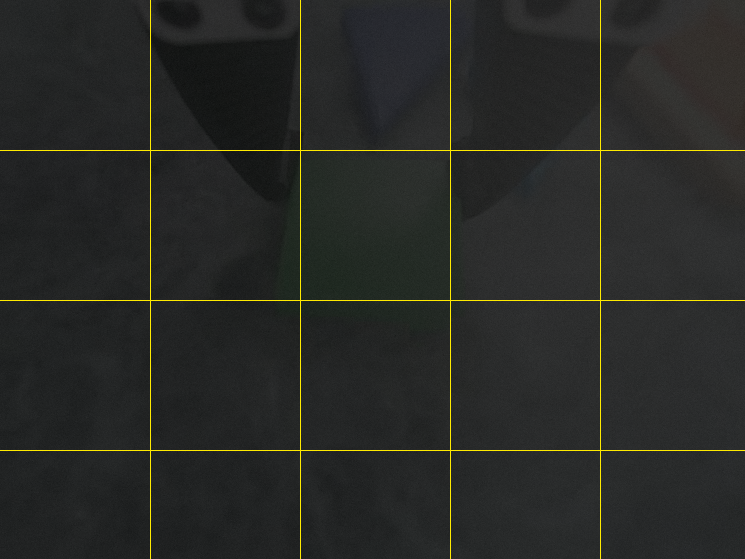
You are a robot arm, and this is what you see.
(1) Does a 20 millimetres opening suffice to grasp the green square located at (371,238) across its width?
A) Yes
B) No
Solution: B
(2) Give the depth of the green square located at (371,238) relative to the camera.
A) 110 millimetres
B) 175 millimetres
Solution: A
